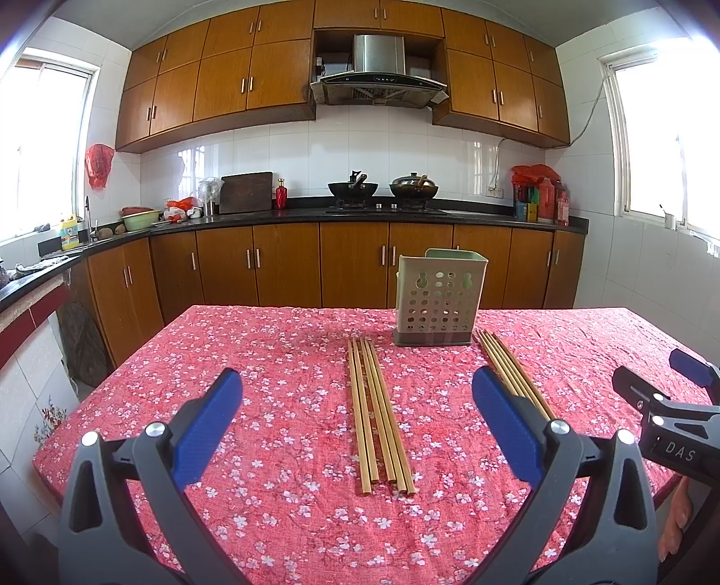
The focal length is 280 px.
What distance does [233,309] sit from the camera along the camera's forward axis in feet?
1.762

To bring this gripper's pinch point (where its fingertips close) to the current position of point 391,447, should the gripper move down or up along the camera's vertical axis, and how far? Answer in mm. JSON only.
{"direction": "down", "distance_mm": 110}

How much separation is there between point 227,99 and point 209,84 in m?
0.223

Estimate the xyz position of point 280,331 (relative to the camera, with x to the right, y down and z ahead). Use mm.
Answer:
(-135, 65, 460)

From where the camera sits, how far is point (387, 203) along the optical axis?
5.887ft

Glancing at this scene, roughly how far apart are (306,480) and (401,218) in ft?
4.619

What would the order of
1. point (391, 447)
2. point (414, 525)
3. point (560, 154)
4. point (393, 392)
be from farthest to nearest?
point (560, 154) > point (393, 392) > point (391, 447) > point (414, 525)

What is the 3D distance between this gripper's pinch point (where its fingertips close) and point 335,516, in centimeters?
14.3

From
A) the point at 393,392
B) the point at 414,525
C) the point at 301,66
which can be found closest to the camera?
the point at 414,525

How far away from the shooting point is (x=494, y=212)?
2019 millimetres

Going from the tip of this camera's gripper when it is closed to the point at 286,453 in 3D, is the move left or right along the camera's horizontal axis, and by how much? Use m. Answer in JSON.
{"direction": "left", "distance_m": 0.068}

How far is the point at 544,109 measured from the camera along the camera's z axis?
1397 mm

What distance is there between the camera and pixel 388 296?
1.607m

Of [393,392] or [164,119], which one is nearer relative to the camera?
[393,392]

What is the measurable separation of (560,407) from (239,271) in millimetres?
1582

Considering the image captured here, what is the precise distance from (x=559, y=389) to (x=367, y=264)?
1296 mm

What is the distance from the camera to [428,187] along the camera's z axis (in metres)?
1.585

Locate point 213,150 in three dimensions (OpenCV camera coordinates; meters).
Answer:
(-1.140, -1.128, 1.749)

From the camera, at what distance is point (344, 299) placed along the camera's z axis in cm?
159.6

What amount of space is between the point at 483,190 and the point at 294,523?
91.68 inches

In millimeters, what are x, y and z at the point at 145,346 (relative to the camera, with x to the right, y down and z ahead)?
(-373, 93, 372)

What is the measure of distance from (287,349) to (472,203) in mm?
2041

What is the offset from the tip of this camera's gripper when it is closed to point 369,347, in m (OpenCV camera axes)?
(0.017, 0.047, 0.287)

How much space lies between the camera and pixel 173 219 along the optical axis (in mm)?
1676

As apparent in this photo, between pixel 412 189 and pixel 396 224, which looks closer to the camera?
pixel 396 224

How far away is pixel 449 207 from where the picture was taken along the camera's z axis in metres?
1.997

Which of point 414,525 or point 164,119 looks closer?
point 414,525
